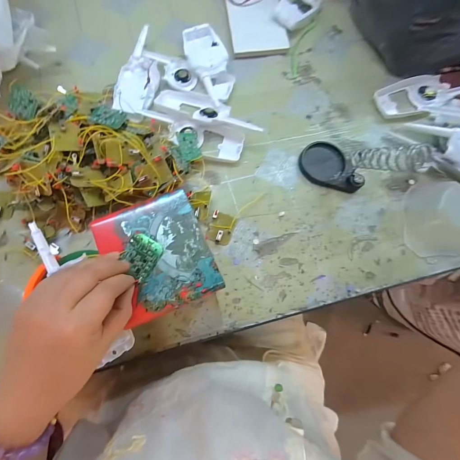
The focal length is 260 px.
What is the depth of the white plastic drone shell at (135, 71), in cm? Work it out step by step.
Edge pixels: (148, 25), (114, 109)
Physical size ~ 14.5 cm
Apparent size = sqrt((148 - 114)**2 + (109 - 25)**2) = 91 px
Depth = focal length * physical size / apparent size = 260 * 14.5 / 91 = 41.4 cm
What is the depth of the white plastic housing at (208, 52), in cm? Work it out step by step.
Edge pixels: (193, 26), (216, 74)
Physical size ~ 8.7 cm
Apparent size = sqrt((216 - 193)**2 + (74 - 26)**2) = 53 px
Depth = focal length * physical size / apparent size = 260 * 8.7 / 53 = 42.7 cm
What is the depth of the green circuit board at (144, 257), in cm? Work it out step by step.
Edge pixels: (151, 237), (129, 274)
Physical size ~ 4.2 cm
Apparent size = sqrt((151 - 129)**2 + (274 - 237)**2) = 43 px
Depth = focal length * physical size / apparent size = 260 * 4.2 / 43 = 25.4 cm
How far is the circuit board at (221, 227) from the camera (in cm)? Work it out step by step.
Edge pixels: (225, 213), (215, 244)
Physical size ~ 4.5 cm
Apparent size = sqrt((225 - 215)**2 + (244 - 213)**2) = 33 px
Depth = focal length * physical size / apparent size = 260 * 4.5 / 33 = 35.5 cm
